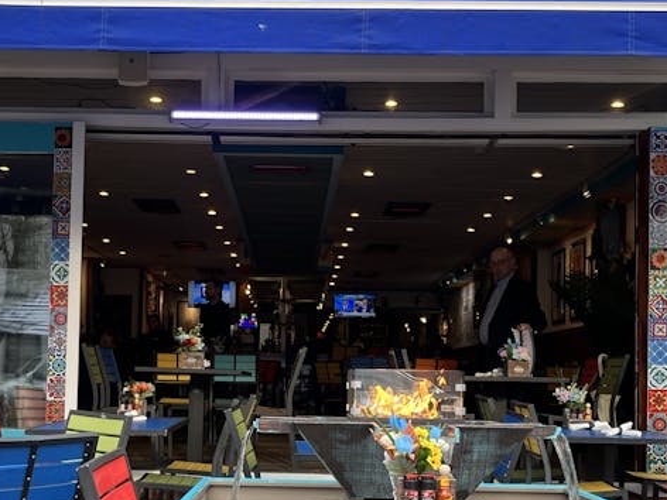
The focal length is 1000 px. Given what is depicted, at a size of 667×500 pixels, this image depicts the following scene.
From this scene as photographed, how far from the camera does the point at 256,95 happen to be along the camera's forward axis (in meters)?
7.18

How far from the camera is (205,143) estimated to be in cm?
775

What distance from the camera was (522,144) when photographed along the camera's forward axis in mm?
8010

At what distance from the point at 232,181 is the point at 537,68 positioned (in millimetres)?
4461

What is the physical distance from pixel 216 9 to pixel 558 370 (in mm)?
7267

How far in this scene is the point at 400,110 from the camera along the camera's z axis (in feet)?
23.3

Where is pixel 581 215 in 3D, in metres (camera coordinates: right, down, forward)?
(3.11, -0.42, 12.93)

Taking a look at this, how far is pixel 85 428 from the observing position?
4626 millimetres

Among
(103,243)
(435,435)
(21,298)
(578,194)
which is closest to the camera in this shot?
(435,435)

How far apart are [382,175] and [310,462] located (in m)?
4.82

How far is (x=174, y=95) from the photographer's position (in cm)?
716

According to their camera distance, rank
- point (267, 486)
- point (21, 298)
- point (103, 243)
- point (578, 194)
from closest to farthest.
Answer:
1. point (267, 486)
2. point (21, 298)
3. point (578, 194)
4. point (103, 243)

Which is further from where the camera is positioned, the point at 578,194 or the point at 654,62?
the point at 578,194

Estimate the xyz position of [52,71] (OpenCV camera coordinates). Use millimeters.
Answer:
(-1986, -1262, 6999)

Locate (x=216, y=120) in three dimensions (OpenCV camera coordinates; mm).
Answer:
(-811, -889, 6905)

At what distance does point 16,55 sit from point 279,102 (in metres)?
1.89

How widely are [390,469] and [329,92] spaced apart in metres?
4.78

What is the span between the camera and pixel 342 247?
56.6ft

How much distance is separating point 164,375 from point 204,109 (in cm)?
303

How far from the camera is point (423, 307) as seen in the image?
25060 mm

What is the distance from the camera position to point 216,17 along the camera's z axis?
17.4 feet

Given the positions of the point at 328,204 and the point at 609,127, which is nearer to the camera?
the point at 609,127

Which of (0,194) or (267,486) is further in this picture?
(0,194)
